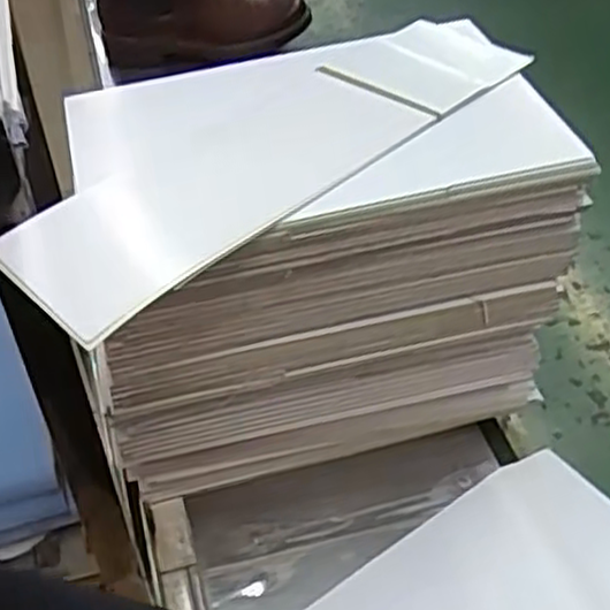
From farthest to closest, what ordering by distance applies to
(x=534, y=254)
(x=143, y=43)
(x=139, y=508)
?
(x=143, y=43) → (x=139, y=508) → (x=534, y=254)

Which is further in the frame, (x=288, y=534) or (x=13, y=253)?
(x=288, y=534)

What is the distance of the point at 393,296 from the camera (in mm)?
535

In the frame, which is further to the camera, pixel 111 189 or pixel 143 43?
pixel 143 43

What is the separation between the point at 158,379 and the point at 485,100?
0.277 meters

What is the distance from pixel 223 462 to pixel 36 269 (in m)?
0.193

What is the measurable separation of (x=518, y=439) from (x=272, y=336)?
0.871ft

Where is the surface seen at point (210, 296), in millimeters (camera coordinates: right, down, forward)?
(-55, -5, 493)

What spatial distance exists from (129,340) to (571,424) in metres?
0.380

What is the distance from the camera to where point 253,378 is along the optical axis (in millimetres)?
547

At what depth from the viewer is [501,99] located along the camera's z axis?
0.575m

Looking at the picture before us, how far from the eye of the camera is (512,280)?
1.798 feet

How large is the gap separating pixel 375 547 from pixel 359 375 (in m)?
0.121

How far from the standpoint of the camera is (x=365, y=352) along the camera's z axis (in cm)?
55.8

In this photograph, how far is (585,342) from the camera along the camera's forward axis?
2.503ft

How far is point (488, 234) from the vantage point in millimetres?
521

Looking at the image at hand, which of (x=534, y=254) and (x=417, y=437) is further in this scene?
(x=417, y=437)

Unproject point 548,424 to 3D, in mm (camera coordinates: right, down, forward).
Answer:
(197, 97, 689)

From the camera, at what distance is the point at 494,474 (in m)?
0.618

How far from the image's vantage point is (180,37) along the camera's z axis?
3.791 feet

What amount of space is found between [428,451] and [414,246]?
0.692ft

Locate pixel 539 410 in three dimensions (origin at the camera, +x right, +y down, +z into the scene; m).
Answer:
(0.192, 0.087, 0.696)

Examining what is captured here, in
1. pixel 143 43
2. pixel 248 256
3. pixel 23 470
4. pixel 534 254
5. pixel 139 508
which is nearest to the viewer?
pixel 248 256
